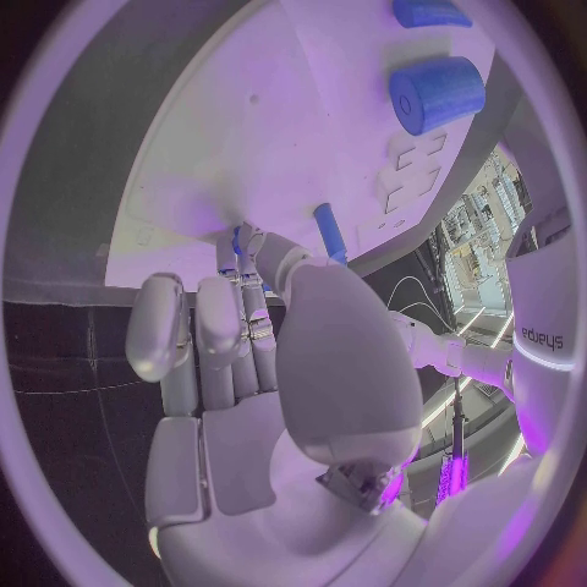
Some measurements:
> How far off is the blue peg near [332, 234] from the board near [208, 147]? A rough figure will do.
4 inches
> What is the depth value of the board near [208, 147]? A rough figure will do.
3 inches
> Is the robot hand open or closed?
The hand is partly closed, with its thumb and some fingers curled toward each other.
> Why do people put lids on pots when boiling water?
A lid traps heat, so the water boils faster.
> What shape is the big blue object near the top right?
A short, thick cylinder.
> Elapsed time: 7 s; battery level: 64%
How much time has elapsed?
7 seconds have elapsed.
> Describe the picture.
A fisheye view shows a pale robotic hand near a light-coloured board with several blue objects on it, with another robot arm and bright lights in the background.
